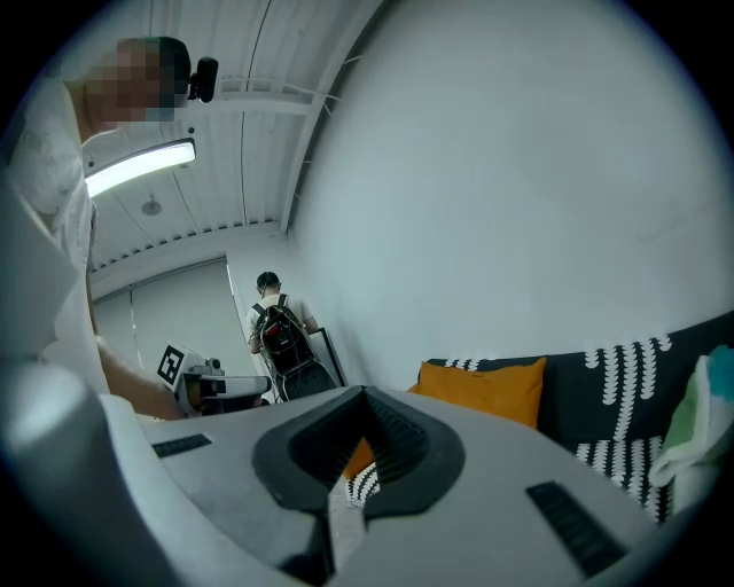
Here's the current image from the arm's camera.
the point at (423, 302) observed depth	866 millimeters
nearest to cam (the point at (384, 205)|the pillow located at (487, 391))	the pillow located at (487, 391)
